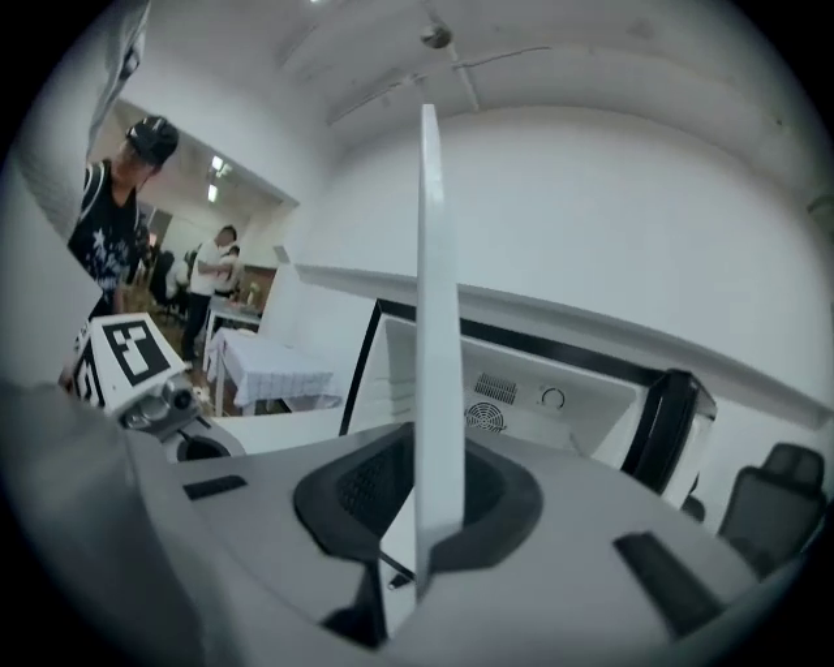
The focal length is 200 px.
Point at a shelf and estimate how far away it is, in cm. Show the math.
Pixel: (437, 340)
Edges: (416, 344), (460, 344)
Apparent span = 460 - 416 = 44 px
Actual span ≈ 1.7 cm
Depth = focal length × actual span / apparent span = 200 × 1.7 / 44 = 7.7 cm
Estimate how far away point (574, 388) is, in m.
0.332
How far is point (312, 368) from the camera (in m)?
1.321
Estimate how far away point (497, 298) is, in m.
0.950
